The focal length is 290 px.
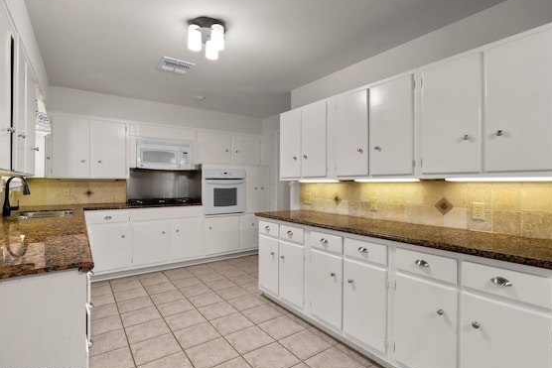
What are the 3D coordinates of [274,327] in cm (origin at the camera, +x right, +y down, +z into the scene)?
(-1, 127, 256)

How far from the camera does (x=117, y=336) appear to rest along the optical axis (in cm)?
246

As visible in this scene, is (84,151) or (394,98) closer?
(394,98)

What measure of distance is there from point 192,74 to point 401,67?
7.60 ft

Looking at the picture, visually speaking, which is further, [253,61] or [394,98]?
[253,61]

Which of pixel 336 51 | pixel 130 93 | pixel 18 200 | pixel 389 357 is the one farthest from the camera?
pixel 130 93

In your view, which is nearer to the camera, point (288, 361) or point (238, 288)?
point (288, 361)

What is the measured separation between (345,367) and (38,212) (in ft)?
11.3

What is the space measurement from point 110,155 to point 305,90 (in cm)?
285

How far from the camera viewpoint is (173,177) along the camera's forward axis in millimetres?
4921

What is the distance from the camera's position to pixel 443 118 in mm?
1908

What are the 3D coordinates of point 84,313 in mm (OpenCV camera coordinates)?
(-794, 541, 1233)

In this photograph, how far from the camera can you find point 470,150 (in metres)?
1.78

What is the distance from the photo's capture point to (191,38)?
2.24 metres

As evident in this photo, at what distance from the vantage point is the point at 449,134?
1.88 meters

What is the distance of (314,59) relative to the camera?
2.89m

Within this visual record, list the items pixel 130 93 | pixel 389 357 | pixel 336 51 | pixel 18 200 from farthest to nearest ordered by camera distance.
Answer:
pixel 130 93, pixel 18 200, pixel 336 51, pixel 389 357

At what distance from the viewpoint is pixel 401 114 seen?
7.08 ft

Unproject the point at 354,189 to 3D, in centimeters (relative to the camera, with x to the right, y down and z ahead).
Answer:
(81, 6, 292)

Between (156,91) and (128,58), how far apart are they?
1.11 metres

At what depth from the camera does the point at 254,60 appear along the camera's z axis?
2.98 metres

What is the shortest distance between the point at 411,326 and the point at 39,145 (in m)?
3.67

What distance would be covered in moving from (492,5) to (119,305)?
13.8 feet
